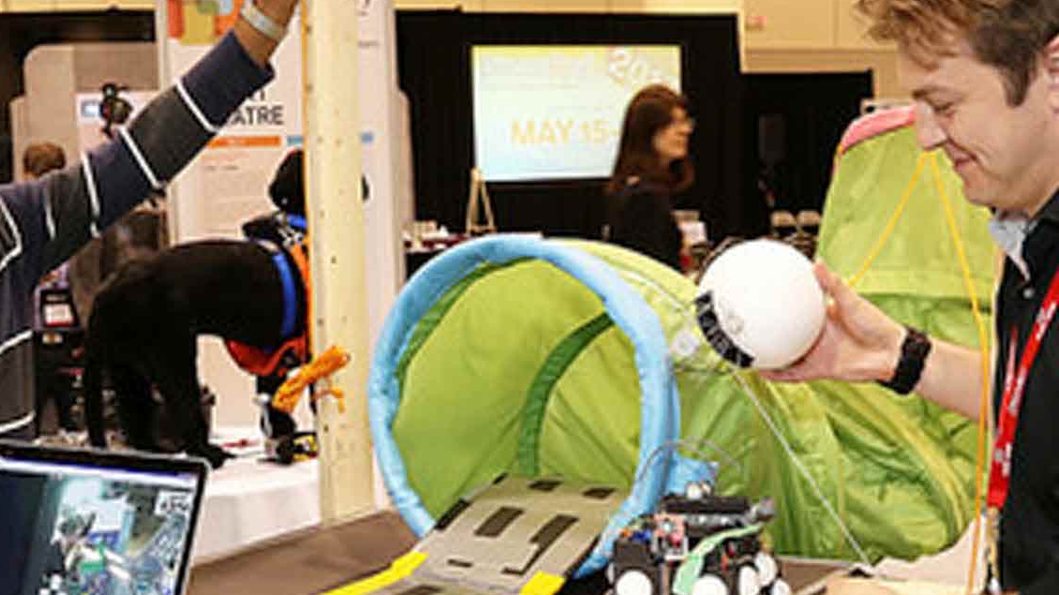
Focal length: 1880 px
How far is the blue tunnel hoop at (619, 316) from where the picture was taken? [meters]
1.855
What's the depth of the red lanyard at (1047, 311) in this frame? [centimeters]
170.0
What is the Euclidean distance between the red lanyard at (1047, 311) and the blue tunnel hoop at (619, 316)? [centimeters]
40.2
